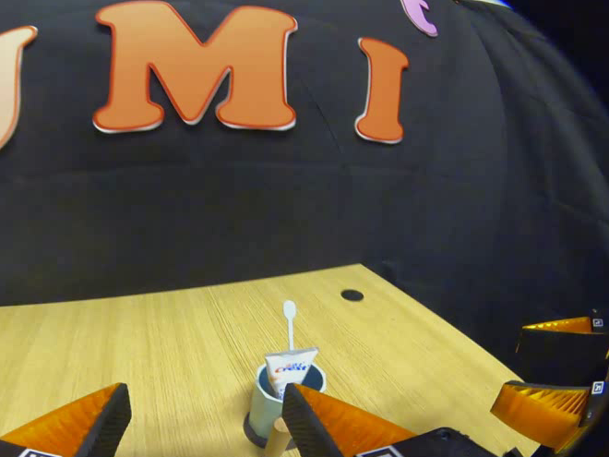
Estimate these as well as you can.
The depth at the surface at column 376, row 432 is 86 millimetres.
The surface at column 187, row 162 appears at a camera distance of 429 millimetres.
In camera coordinates, the surface at column 168, row 232 has a depth of 460 millimetres.
